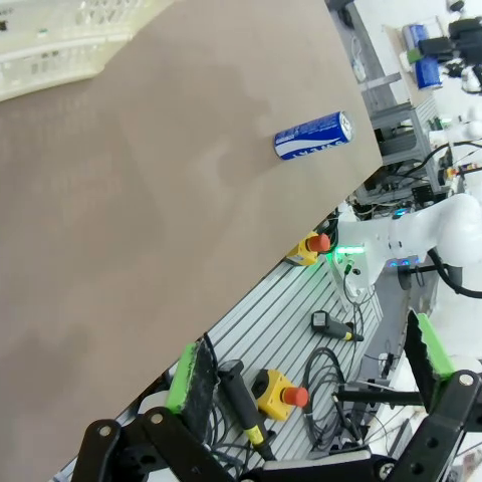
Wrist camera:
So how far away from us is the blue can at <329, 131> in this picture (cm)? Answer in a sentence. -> From the viewpoint of this photo, the blue can at <329, 131> is 54.9cm away.
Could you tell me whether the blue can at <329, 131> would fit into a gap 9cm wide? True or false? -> true
